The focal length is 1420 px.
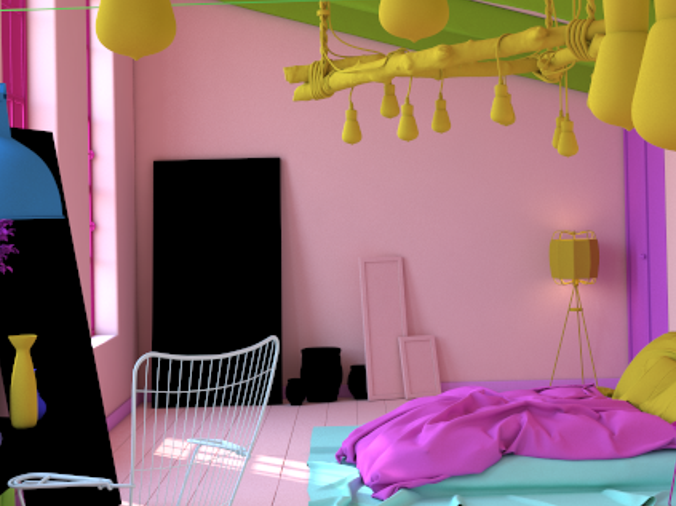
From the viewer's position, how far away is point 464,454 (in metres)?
8.41

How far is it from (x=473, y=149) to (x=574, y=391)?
3.63m

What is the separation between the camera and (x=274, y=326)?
41.7 feet

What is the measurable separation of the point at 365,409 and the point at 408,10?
10.3 m

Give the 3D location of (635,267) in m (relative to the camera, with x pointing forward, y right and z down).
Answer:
(12.66, 2.67, 0.13)

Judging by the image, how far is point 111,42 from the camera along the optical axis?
1774 mm

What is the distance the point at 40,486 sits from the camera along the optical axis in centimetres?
493

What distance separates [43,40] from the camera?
31.5 feet

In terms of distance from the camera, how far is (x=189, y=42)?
510 inches

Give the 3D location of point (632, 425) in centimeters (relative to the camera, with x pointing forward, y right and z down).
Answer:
(863, 179, 105)

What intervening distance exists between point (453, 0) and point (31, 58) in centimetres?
337

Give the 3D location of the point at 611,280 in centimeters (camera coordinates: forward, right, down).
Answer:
(1297, 252, 25)

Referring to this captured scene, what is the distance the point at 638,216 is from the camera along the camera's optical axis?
12448mm

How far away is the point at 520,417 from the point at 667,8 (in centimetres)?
754

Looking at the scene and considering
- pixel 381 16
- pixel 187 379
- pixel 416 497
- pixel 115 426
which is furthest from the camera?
pixel 187 379

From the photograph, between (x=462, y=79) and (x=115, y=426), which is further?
(x=462, y=79)

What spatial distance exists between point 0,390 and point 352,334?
17.7 feet

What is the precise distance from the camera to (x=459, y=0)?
36.2 ft

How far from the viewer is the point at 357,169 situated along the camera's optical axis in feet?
42.5

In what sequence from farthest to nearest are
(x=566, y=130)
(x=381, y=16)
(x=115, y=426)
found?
1. (x=115, y=426)
2. (x=566, y=130)
3. (x=381, y=16)

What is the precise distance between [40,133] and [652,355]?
4.40 m

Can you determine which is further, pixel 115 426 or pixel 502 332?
pixel 502 332
